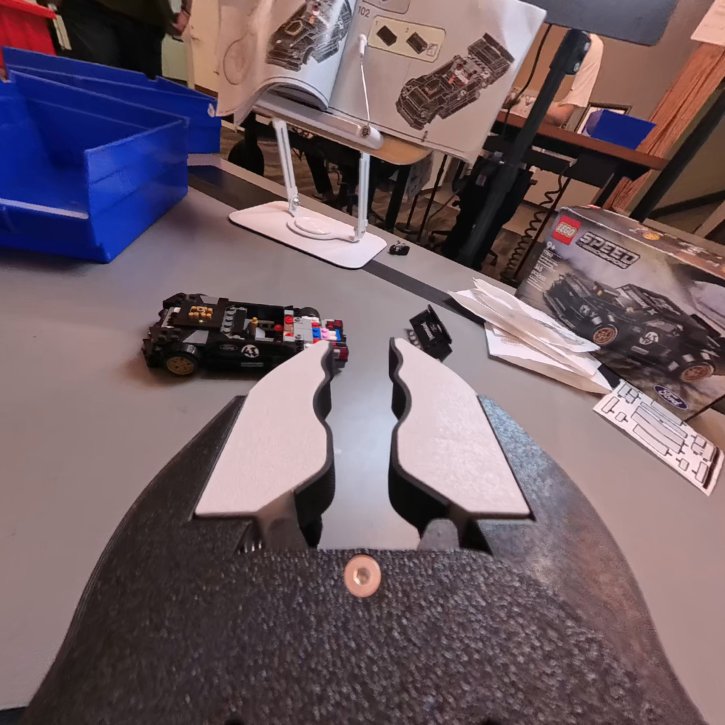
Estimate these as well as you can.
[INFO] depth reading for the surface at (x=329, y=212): 60 cm
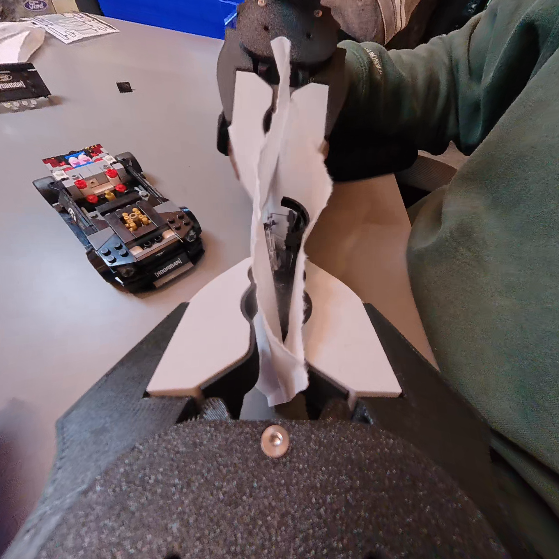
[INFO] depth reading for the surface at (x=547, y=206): 15 cm
